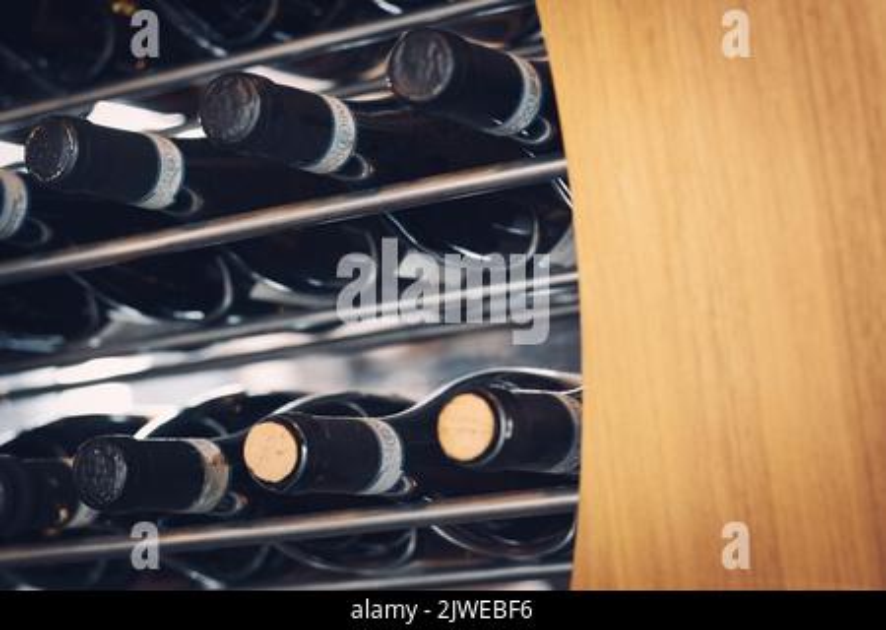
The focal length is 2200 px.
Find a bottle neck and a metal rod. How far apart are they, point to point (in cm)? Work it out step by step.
Bottle neck: pixel (475, 85), depth: about 82.0 cm
Metal rod: pixel (438, 577), depth: about 89.8 cm
Difference across the image: about 19.3 cm
Depth difference = 89.8 - 82.0 = 7.8 cm
Total distance = sqrt(difference across the image^2 + depth difference^2) = sqrt(19.3^2 + 7.8^2) = 20.8 cm
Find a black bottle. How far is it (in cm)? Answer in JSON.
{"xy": [382, 160], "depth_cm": 95.4}
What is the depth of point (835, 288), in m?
0.728
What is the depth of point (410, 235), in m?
0.945
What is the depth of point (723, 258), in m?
0.746
